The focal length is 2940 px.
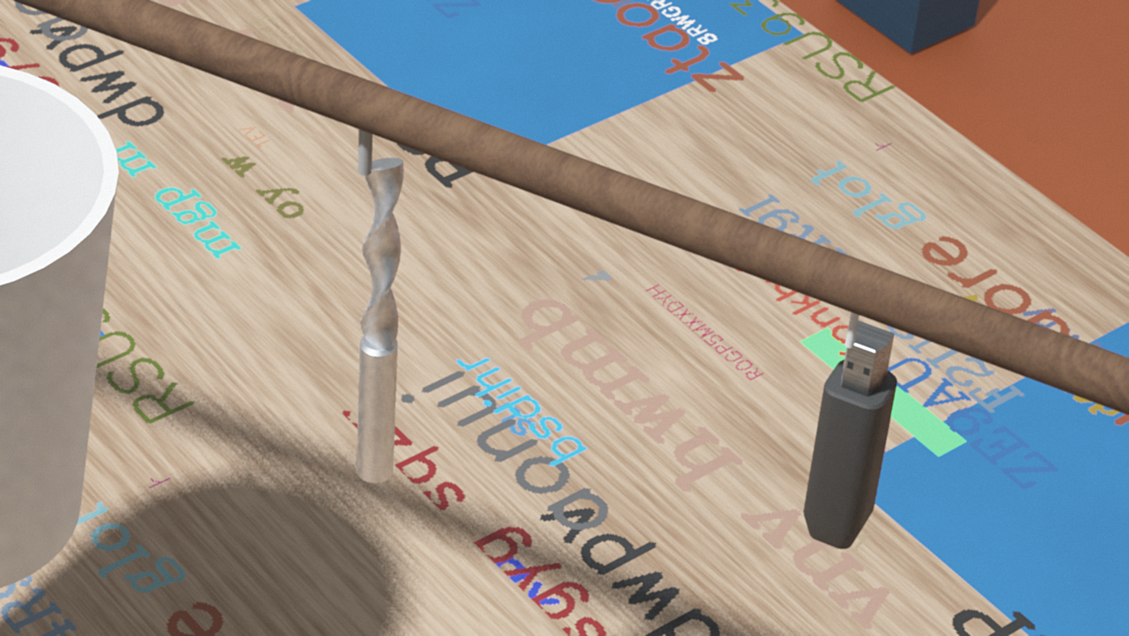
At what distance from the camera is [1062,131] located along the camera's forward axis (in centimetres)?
218.4

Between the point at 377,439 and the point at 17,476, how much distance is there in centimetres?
8.0

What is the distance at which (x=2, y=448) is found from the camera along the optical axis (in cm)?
63.8

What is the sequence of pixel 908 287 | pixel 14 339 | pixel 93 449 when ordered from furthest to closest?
pixel 93 449 → pixel 14 339 → pixel 908 287

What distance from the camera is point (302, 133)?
93.4cm

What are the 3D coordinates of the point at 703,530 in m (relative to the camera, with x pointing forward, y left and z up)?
(0.811, -0.038, -0.059)

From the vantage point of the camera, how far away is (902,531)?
815 millimetres

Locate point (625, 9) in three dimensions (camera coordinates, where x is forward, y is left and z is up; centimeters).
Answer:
(99.7, -2.1, 10.5)

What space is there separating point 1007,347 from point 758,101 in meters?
0.416

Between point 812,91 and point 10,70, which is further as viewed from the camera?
point 812,91

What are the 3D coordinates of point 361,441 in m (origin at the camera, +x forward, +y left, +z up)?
(0.663, 0.046, -0.028)

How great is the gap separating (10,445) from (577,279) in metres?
0.281

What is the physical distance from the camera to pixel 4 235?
2.222ft

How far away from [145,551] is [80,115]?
0.182 meters

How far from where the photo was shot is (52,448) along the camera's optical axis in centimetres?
65.1

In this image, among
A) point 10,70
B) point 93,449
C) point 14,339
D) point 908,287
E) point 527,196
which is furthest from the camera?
point 527,196

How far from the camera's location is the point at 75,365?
0.641 m

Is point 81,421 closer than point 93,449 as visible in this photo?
Yes

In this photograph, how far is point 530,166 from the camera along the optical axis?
0.585 metres

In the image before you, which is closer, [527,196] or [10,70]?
[10,70]

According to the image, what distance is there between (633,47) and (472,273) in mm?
131

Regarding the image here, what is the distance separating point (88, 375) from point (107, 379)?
0.191 m

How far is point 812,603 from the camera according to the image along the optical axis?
79.2 cm
